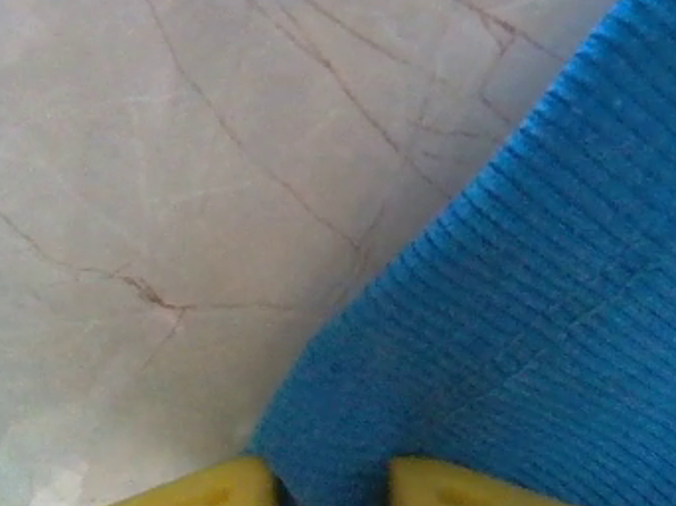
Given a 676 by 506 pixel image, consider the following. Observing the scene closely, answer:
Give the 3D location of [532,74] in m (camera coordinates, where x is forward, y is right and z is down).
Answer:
(0.062, 0.016, -0.014)

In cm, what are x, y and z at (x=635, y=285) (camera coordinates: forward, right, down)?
(6.8, 2.6, 0.3)

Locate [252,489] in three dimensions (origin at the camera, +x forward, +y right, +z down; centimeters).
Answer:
(8.1, -0.9, 2.4)

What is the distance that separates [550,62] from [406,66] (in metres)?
0.011

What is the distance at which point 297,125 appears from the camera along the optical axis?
0.067 meters

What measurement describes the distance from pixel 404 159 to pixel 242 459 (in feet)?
0.134

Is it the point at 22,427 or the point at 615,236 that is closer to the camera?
the point at 615,236

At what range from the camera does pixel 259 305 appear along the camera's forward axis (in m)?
0.080

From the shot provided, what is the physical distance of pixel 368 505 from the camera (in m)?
0.087

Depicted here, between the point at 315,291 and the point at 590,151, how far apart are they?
0.030 metres

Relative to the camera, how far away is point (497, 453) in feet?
0.269

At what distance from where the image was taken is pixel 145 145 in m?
0.070

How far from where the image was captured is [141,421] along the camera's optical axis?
0.308ft

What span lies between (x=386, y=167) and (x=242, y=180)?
1.3 centimetres

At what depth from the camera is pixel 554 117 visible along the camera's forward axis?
0.061 metres

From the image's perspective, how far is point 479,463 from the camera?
0.083m

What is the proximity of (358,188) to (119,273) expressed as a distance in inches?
1.07

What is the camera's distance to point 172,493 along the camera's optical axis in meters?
0.080

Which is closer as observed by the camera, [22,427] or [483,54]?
[483,54]

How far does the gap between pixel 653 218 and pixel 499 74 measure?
0.018 metres

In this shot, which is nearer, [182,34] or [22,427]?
[182,34]
